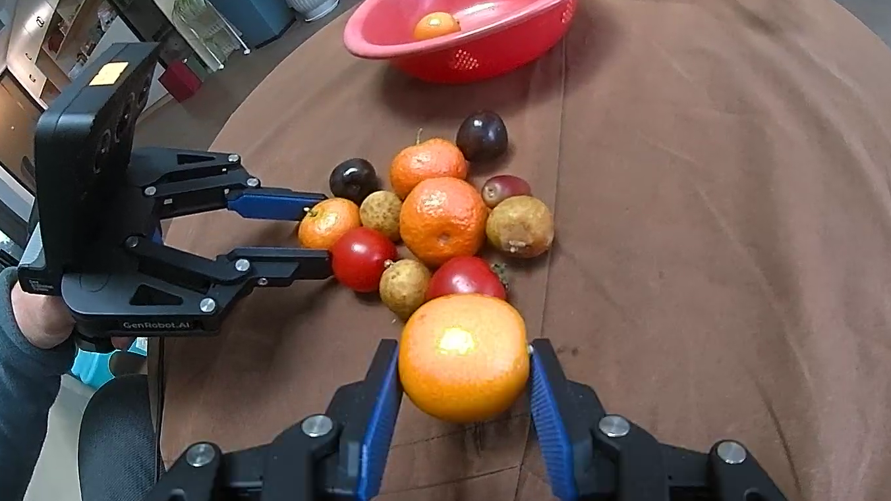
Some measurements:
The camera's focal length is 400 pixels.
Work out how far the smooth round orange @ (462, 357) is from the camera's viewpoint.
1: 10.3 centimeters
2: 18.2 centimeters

1

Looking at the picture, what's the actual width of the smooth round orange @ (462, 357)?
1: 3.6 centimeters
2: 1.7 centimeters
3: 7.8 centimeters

1

